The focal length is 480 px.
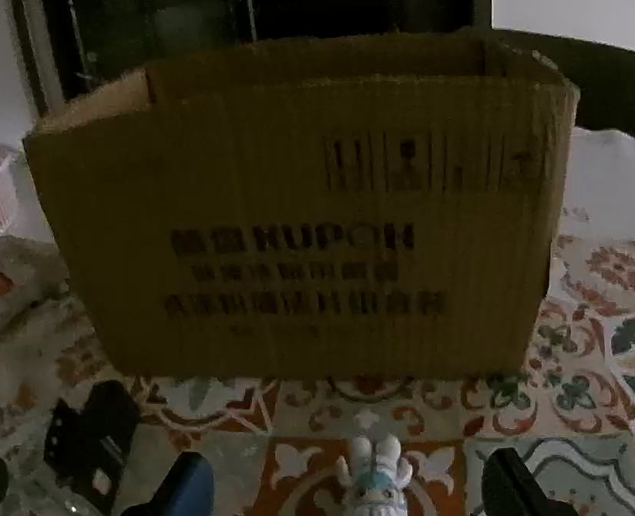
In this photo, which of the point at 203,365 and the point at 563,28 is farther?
the point at 563,28

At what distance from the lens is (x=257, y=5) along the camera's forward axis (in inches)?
54.38

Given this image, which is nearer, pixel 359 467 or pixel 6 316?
pixel 359 467

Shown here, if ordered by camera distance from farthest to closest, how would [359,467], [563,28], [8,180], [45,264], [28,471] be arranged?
[563,28]
[8,180]
[45,264]
[28,471]
[359,467]

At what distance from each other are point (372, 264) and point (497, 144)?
70 millimetres

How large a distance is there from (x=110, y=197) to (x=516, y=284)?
177mm

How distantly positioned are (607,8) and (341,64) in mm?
1326

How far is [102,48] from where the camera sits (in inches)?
58.32

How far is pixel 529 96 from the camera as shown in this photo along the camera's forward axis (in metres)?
0.147

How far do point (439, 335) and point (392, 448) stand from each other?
0.057 m

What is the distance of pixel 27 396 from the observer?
0.837 ft

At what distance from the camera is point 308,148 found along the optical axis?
169 millimetres

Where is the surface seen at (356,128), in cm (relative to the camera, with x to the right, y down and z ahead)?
(1.3, -4.6, 16.3)

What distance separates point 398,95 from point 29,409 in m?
0.268

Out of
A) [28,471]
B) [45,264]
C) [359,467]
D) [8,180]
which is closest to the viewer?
[359,467]

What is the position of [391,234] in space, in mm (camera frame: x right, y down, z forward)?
(29, -9, 185)

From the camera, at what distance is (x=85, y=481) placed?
0.571ft

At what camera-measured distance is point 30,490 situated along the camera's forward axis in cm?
19.7

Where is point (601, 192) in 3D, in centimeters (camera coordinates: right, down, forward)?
(27.0, -7.3, 39.9)

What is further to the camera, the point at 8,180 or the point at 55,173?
the point at 8,180

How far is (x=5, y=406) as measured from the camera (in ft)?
0.819

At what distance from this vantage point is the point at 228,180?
0.180 metres
